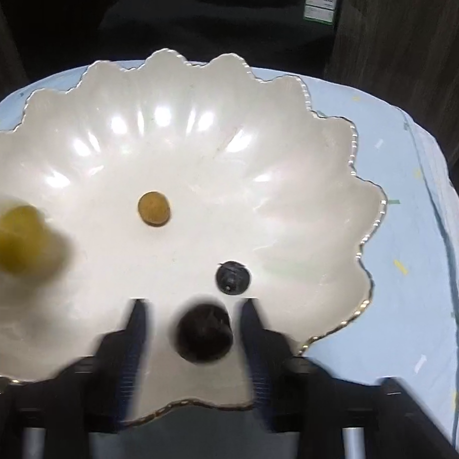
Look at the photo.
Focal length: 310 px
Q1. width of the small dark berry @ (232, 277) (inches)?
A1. 0.8 inches.

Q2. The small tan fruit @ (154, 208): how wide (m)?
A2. 0.022 meters.

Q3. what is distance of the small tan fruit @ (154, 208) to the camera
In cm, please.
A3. 20.9 centimeters.

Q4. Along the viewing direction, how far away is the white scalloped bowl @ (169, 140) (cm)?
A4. 26.2 centimeters.

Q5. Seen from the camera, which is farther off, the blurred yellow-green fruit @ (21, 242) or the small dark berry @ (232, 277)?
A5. The small dark berry.

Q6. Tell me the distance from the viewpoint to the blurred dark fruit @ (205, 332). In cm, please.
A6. 10.7 centimeters.

